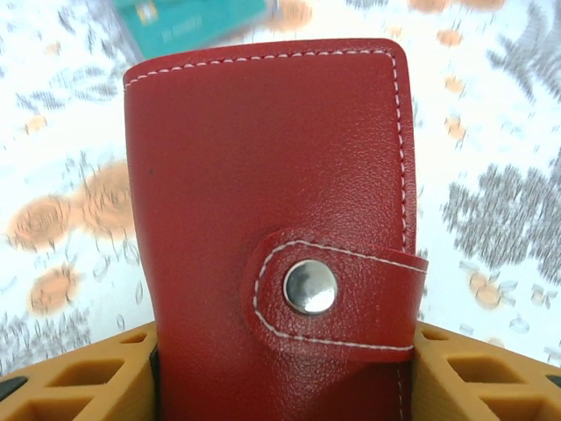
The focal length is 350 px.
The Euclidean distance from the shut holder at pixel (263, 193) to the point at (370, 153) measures 2 centimetres.
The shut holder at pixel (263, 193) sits 7 centimetres from the camera.
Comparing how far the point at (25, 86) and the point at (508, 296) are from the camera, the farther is the point at (25, 86).
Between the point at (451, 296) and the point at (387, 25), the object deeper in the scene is the point at (387, 25).
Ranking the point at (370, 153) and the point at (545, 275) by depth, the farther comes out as the point at (545, 275).
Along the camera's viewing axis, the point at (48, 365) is 7 centimetres out.
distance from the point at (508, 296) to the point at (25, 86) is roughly 30 centimetres
